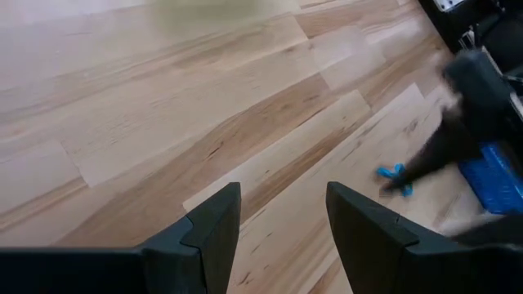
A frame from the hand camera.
Need the left-right offset of the blue basket @ (496, 184) wrt the fingertips. In cm, please.
Answer:
right: 34.1
In the approach direction, what's the distance between the fingertips and the blue basket @ (496, 184)? In cm, please.
Answer:
25.8
